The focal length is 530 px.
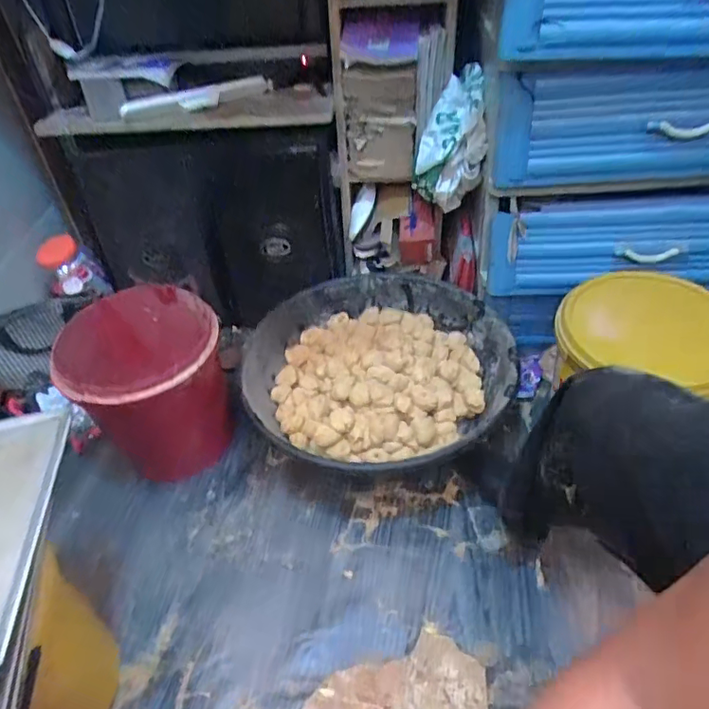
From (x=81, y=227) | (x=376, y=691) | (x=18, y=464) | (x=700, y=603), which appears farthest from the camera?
(x=81, y=227)

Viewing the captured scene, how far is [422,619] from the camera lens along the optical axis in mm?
860

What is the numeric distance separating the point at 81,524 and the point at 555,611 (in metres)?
0.86

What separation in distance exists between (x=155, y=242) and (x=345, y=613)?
0.94 meters

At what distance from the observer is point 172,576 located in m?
0.95

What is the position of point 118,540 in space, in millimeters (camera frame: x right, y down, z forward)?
(-446, 351, 1002)

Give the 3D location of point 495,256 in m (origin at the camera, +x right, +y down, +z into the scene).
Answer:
(0.286, -0.199, 1.078)

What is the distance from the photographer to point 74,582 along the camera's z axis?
95.5cm

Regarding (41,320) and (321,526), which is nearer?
(321,526)

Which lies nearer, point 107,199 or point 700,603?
point 700,603

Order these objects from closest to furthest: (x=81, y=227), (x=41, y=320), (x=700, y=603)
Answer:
(x=700, y=603) < (x=41, y=320) < (x=81, y=227)

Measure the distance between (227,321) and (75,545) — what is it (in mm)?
624

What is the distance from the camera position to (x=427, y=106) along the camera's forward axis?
1.05m

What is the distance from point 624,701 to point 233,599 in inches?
29.23

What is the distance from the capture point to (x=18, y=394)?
1.13m

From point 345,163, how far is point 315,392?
20.00 inches

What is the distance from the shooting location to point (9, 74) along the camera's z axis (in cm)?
111.1

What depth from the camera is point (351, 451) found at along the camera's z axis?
3.434 ft

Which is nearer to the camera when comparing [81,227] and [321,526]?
[321,526]

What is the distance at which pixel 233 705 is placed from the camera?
2.564 feet

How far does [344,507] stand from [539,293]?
572 mm

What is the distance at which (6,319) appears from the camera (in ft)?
3.64

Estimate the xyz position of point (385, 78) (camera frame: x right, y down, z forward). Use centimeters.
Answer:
(5.7, -51.2, 98.3)
